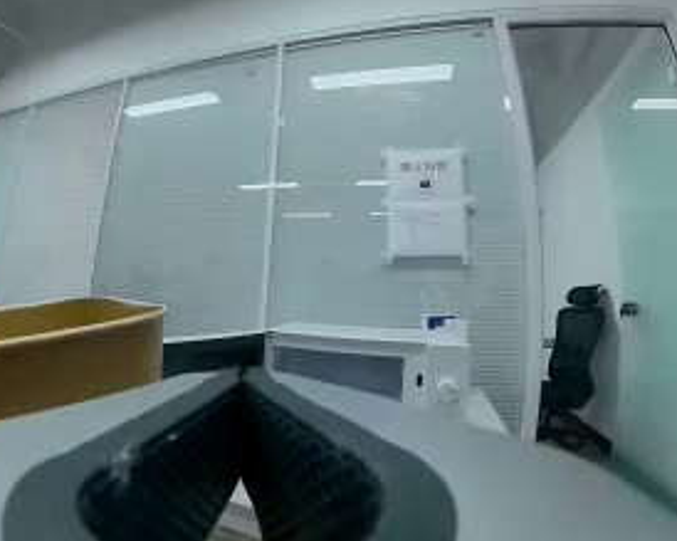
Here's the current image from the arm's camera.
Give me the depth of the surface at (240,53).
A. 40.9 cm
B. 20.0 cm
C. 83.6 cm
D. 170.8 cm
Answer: D. 170.8 cm
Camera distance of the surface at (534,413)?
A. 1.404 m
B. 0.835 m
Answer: A. 1.404 m
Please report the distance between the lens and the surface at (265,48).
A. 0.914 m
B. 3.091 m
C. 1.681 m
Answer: C. 1.681 m
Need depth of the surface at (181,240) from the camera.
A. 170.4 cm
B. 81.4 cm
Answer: A. 170.4 cm
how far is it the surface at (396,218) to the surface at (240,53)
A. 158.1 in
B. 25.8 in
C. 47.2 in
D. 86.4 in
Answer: C. 47.2 in
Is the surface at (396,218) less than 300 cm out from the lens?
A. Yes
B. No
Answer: A. Yes
